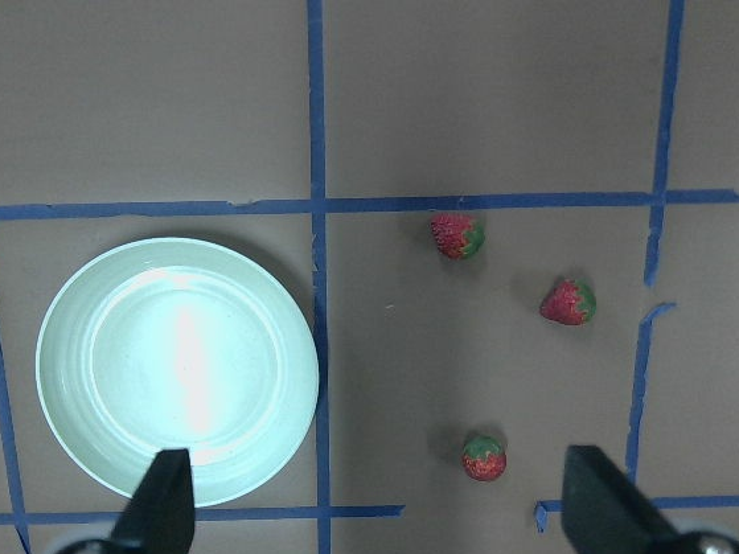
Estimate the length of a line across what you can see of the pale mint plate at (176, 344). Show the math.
Real size ≈ 19.7 cm
Edge pixels: (38, 349), (318, 390)
Apparent size = √((318 - 38)² + (390 - 349)²) = 283 px
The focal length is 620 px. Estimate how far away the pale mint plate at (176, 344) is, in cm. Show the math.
Depth = focal length × real size / apparent size = 620 × 19.7 / 283 = 43.2 cm
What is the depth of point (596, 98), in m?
0.42
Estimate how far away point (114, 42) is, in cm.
40.8
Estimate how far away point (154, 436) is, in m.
0.46
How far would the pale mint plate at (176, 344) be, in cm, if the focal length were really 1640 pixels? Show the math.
Depth = focal length × real size / apparent size = 1640 × 19.7 / 283 = 114.2 cm
